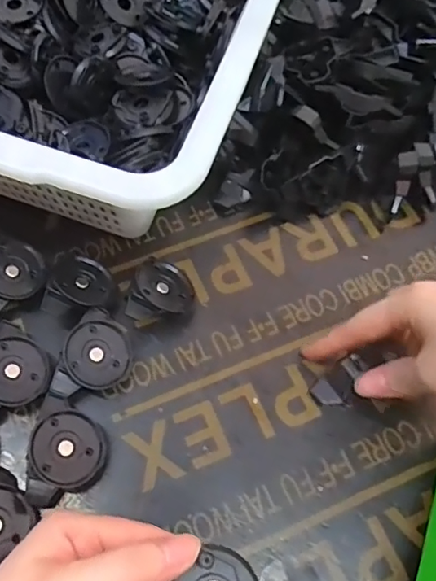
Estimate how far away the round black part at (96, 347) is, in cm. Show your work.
Edge pixels: (93, 308), (93, 390)
True span ~ 5.2 cm
Apparent span = 390 - 308 = 82 px
Focal length ~ 520 px
Depth = focal length * true span / apparent span = 520 * 5.2 / 82 = 33.0 cm
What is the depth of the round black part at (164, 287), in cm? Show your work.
Edge pixels: (129, 291), (194, 291)
True span ~ 4.3 cm
Apparent span = 194 - 129 = 65 px
Depth = focal length * true span / apparent span = 520 * 4.3 / 65 = 34.4 cm
